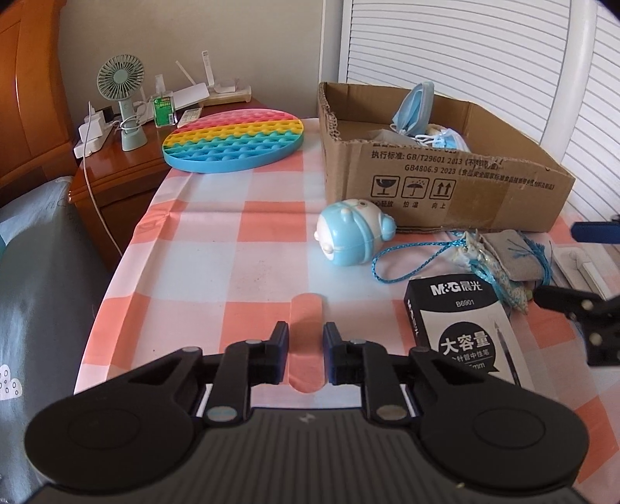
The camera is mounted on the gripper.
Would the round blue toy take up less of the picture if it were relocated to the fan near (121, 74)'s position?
yes
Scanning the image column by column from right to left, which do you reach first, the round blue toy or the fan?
the round blue toy
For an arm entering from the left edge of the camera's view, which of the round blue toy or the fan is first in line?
the fan
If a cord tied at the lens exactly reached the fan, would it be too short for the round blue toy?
no
